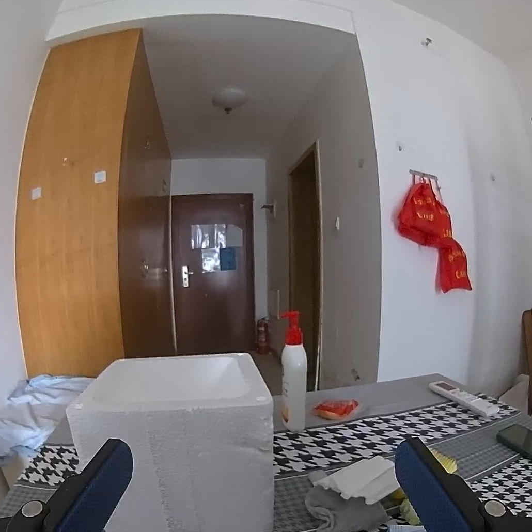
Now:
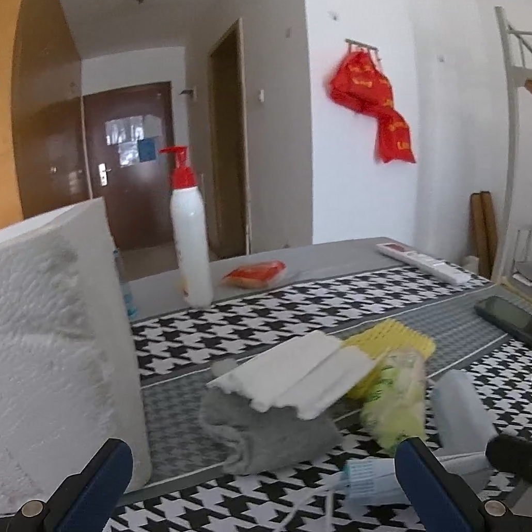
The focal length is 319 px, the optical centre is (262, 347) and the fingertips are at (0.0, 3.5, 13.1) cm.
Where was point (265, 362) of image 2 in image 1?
[348, 472]
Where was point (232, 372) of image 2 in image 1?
[330, 477]
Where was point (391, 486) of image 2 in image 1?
out of view
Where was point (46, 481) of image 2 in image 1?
[212, 527]
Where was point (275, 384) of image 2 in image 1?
[354, 485]
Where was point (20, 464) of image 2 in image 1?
[199, 513]
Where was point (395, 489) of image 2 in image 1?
out of view
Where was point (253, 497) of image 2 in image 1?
out of view
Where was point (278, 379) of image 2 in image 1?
[356, 482]
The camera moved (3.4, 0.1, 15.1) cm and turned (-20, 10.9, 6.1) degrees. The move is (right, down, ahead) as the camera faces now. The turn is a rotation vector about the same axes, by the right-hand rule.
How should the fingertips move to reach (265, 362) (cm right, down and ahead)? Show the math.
In image 1: (348, 472)
Lens distortion: too large to triangulate
Depth ≈ 20.5 cm
Right of the camera = (x - centre x) · depth / focal length = (265 - 262) · 20.5 / 319 = 0.2 cm
Down from the camera = (y - centre y) · depth / focal length = (362 - 347) · 20.5 / 319 = 1.0 cm
Offset = (right, down, depth) - fingertips = (0.2, 1.0, 20.5) - (0.0, 3.5, 13.1) = (0.2, -2.5, 7.4) cm
Would closing now pinch that exact spot? no
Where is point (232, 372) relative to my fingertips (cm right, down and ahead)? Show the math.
In image 1: (330, 477)
Lens distortion: too large to triangulate
Depth ≈ 19.9 cm
Right of the camera = (x - centre x) · depth / focal length = (232 - 262) · 19.9 / 319 = -1.9 cm
Down from the camera = (y - centre y) · depth / focal length = (372 - 347) · 19.9 / 319 = 1.6 cm
Offset = (right, down, depth) - fingertips = (-1.9, 1.6, 19.9) - (0.0, 3.5, 13.1) = (-1.9, -1.9, 6.8) cm
Would closing now pinch that exact spot? no
